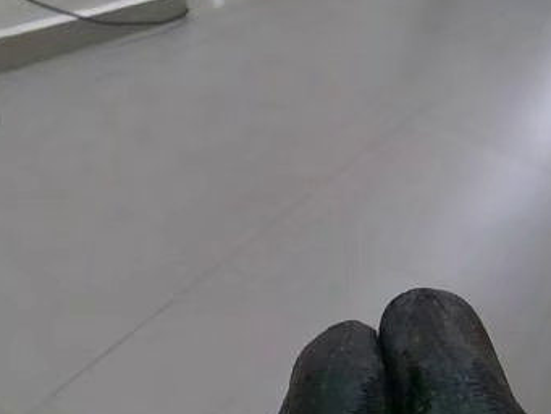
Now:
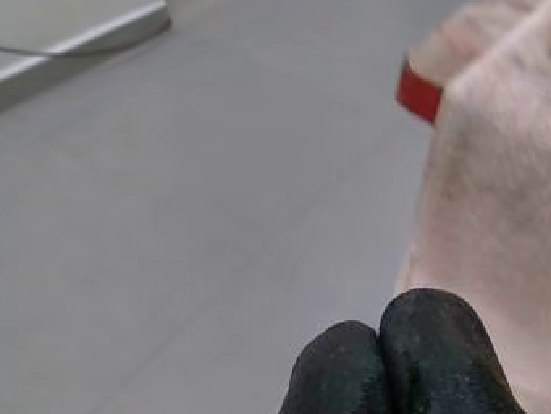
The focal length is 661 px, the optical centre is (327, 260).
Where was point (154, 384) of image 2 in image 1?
[193, 309]
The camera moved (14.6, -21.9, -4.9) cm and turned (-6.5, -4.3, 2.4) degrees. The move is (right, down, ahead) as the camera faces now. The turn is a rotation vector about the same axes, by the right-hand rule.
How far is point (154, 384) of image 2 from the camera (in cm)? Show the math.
Match in image 1: (193, 309)
Lens distortion: small
Corrected for the turn = (193, 309) rotated by (6.5, 4.3, -2.4) degrees = (245, 238)
Disparity in y = 238 − 384 = -146 px
Pixels from centre = 238 − 260 = -22 px
Depth = (focal length × move down − pixels from centre × move ahead) ÷ disparity = (661 × (-21.9) − (-22) × (-4.9)) ÷ (-146) = (-14475.9 − 107.8) ÷ (-146) = -14583.7 ÷ (-146) = 99.9 cm
